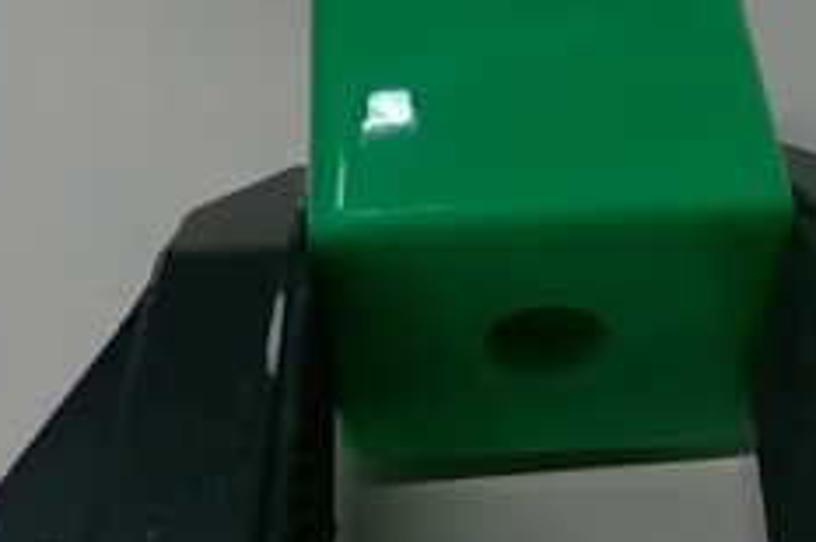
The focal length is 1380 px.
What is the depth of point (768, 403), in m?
0.09
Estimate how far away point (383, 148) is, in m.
0.08
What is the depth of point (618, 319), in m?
0.09
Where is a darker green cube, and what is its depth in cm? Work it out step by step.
Pixel: (541, 166)
Endpoints: (311, 197), (786, 164)
Size in pixels = sqrt((786 - 311)^2 + (197 - 164)^2) = 476 px
True size ≈ 2.8 cm
Depth = focal length * true size / size in pixels = 1380 * 2.8 / 476 = 8.1 cm
